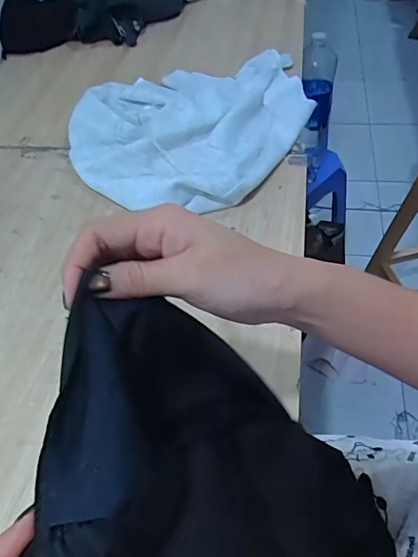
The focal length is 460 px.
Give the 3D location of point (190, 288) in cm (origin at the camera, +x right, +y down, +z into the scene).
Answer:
(-1.0, 0.5, 25.3)

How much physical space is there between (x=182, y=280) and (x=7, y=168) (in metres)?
0.561

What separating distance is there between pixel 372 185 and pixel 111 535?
172.4cm

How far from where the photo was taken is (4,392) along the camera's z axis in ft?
1.537

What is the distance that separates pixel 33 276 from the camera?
1.850 ft

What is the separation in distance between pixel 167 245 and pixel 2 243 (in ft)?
1.398

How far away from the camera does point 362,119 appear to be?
1899 mm

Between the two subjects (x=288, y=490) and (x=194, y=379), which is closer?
(x=194, y=379)

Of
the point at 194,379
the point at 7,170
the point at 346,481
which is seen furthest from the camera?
the point at 7,170

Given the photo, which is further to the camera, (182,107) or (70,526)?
(182,107)

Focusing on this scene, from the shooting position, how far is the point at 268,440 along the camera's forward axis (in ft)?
1.168

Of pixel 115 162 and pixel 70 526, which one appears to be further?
pixel 115 162

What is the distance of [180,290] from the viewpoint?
0.832 feet

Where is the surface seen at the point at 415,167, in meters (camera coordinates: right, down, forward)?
(0.763, -0.409, 1.701)

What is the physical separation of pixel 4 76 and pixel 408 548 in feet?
3.171

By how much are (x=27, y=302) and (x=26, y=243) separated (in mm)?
99

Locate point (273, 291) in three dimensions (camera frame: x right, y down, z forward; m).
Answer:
(0.036, 0.007, 0.261)

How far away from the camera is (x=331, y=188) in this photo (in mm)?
1193

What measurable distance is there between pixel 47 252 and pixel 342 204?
887 millimetres

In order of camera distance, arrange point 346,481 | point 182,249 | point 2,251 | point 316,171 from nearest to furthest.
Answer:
point 182,249, point 346,481, point 2,251, point 316,171

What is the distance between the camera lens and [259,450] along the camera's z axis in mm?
346

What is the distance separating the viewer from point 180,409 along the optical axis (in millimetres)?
292

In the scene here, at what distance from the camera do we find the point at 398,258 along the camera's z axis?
4.373 feet
